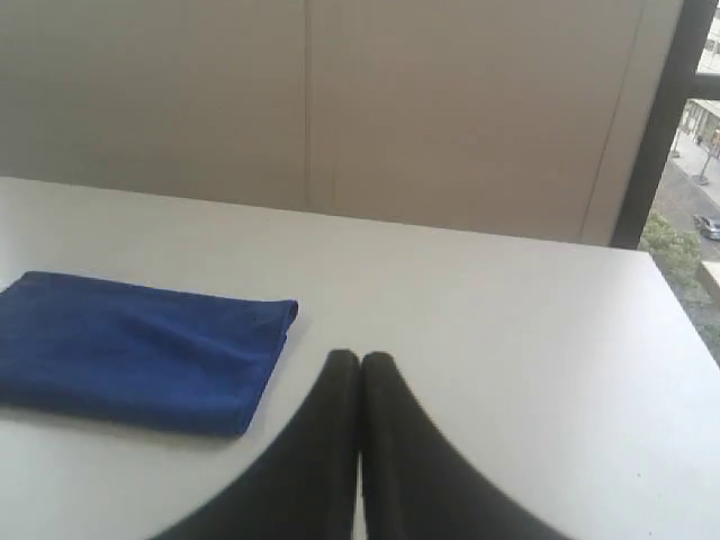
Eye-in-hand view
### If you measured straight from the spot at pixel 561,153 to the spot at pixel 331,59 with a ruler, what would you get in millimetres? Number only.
450

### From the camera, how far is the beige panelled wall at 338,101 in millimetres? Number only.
1011

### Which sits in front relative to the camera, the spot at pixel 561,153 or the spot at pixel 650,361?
spot at pixel 650,361

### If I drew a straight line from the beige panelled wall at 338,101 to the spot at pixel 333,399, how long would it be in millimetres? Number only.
964

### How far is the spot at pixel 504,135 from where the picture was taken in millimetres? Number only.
1009

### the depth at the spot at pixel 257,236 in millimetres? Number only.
713

